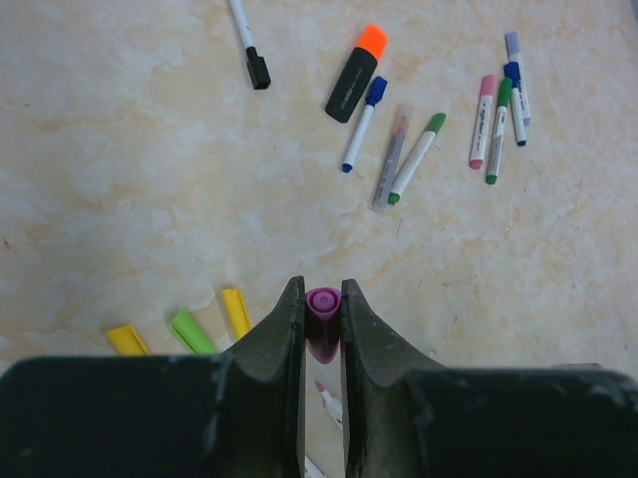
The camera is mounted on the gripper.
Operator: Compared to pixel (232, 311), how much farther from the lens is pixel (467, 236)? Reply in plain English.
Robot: Seen from the camera, pixel (467, 236) lies further off than pixel (232, 311) by about 12.5 centimeters.
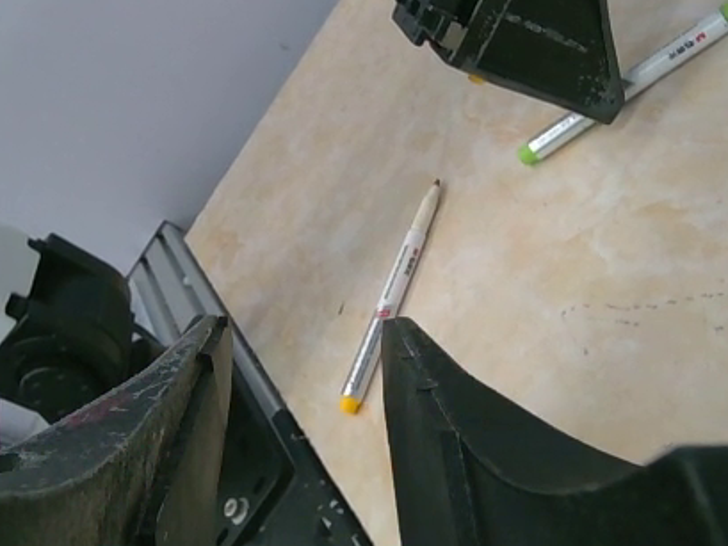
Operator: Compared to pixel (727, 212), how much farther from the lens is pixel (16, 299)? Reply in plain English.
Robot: Seen from the camera, pixel (16, 299) lies further off than pixel (727, 212) by about 8.3 centimeters.
